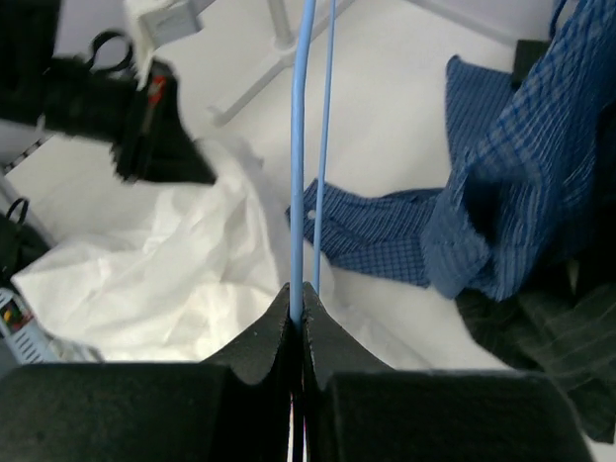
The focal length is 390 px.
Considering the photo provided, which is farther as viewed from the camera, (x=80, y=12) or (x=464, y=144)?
(x=80, y=12)

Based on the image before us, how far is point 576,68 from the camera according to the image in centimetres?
18.1

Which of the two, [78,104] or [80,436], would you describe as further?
[78,104]

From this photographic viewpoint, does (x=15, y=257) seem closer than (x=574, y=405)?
No

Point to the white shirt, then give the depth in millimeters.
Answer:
(159, 283), 428 millimeters

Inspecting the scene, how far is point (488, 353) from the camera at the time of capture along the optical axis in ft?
1.43

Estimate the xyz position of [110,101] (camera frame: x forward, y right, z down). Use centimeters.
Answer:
(29.8, -15.3, -10.0)

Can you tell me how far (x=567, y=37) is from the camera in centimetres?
17.1

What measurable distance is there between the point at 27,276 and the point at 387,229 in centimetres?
45.1

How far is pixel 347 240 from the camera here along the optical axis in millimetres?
502

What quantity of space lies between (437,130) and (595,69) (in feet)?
1.25

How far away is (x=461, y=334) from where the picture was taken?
449 mm

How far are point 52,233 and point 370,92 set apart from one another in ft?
1.79

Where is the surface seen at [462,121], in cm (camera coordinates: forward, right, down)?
(55.8, 22.2, -15.8)

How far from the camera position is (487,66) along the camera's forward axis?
0.60m

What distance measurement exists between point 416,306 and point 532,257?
0.21m

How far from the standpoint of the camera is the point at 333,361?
7.7cm

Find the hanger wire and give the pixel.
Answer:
(298, 144)

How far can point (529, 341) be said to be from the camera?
0.34 metres
